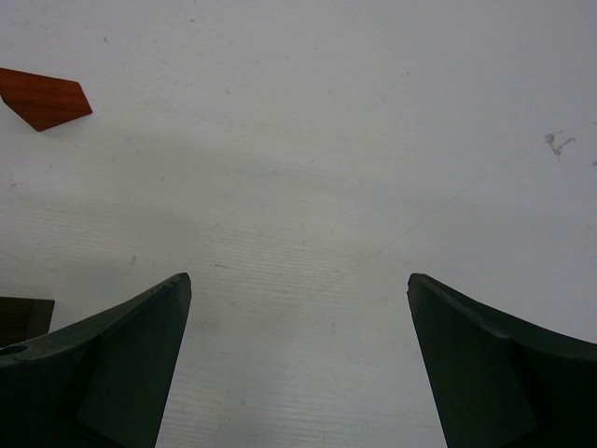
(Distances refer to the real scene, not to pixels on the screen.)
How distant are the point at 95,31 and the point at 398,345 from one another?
0.350m

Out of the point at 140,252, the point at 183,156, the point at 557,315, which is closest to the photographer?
the point at 140,252

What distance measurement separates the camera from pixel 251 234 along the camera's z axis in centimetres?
28.3

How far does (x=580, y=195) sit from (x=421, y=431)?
0.882 ft

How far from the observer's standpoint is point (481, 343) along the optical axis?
89 millimetres

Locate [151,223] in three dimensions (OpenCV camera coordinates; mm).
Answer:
(-114, -5, 270)

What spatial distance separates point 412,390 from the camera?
0.281 meters

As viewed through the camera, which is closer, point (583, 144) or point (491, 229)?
point (491, 229)

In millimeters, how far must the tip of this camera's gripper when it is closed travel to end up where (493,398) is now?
82

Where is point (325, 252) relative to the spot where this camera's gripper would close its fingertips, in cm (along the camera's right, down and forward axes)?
(1.6, 0.0, 14.2)

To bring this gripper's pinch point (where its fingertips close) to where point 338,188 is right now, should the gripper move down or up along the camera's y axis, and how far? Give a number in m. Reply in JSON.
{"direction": "up", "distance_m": 0.053}

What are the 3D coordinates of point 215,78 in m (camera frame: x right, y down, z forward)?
(-0.076, -0.126, 0.306)

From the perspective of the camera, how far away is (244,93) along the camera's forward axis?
0.308 meters

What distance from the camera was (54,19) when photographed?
288 millimetres

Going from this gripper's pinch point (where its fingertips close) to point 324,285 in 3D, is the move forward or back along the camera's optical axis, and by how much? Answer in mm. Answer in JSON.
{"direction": "forward", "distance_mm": 136}

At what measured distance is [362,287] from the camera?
11.45 inches

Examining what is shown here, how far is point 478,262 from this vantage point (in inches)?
12.39

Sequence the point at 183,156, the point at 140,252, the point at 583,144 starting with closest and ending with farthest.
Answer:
1. the point at 140,252
2. the point at 183,156
3. the point at 583,144

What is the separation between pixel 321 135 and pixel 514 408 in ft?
0.872

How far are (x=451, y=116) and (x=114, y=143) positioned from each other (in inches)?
11.52

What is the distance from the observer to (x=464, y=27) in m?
0.369

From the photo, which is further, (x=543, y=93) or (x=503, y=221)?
(x=543, y=93)

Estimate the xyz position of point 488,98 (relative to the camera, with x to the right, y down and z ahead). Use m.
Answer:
(0.178, -0.128, 0.355)

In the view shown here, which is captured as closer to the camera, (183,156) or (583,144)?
(183,156)

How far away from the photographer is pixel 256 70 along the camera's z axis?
1.032ft

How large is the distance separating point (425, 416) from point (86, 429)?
0.867 feet

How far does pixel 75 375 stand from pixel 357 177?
265 mm
